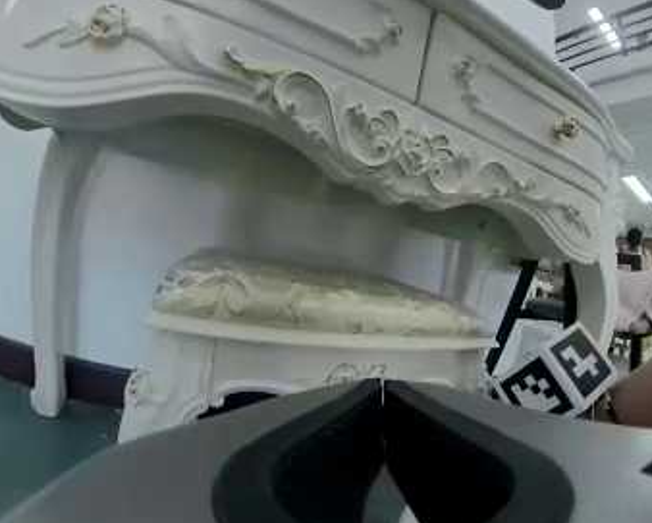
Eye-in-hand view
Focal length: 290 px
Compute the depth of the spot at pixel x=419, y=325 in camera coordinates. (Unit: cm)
It's roughly 26.6 centimeters from the lens.

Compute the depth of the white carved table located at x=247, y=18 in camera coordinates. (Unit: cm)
It's roughly 17.4 centimeters from the lens.

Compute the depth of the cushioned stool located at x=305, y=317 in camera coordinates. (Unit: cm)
It's roughly 22.7 centimeters from the lens.

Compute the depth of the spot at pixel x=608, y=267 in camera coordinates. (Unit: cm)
It's roughly 35.1 centimeters from the lens.

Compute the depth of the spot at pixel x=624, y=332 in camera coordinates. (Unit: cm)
It's roughly 37.1 centimeters from the lens.

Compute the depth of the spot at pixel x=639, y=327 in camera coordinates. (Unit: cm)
It's roughly 35.7 centimeters from the lens.

